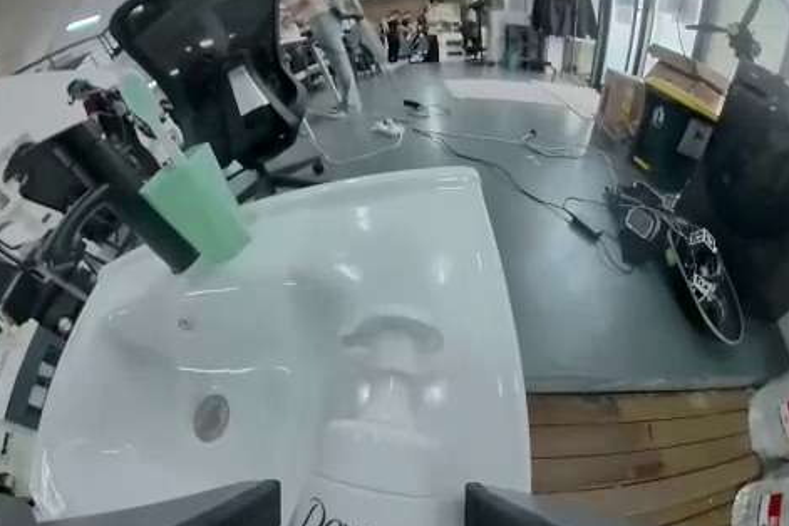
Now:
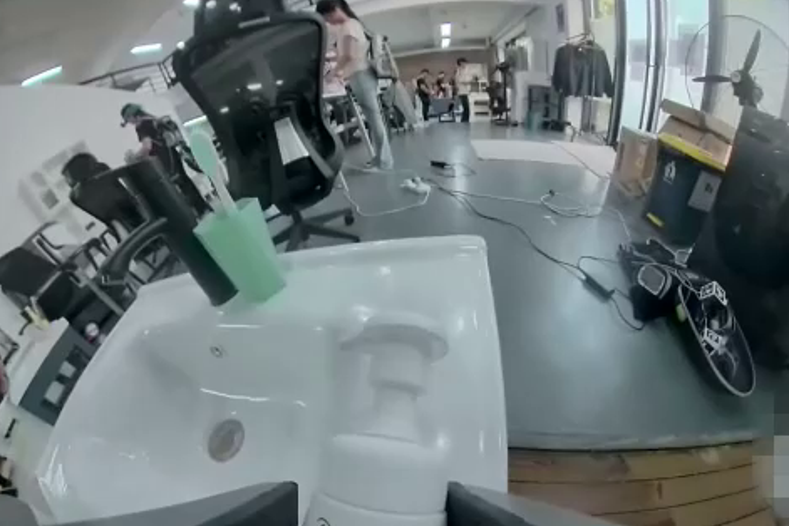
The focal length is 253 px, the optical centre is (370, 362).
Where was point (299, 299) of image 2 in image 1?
[268, 253]
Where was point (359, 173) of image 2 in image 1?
[325, 119]
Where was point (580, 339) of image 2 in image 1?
[567, 281]
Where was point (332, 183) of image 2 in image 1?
[296, 131]
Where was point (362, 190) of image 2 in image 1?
[330, 136]
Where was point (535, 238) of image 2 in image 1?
[518, 179]
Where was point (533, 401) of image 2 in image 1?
[523, 345]
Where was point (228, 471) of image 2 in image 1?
[217, 450]
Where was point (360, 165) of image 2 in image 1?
[326, 110]
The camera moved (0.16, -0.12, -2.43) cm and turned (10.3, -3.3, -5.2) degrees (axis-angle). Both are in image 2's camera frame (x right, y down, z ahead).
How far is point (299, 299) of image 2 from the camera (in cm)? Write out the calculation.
Match in image 1: (268, 253)
Lens distortion: too large to triangulate
Depth by eye ≈ 27.1 cm
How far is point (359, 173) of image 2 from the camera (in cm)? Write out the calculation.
Match in image 1: (325, 119)
Lens distortion: too large to triangulate
Depth by eye ≈ 221.9 cm
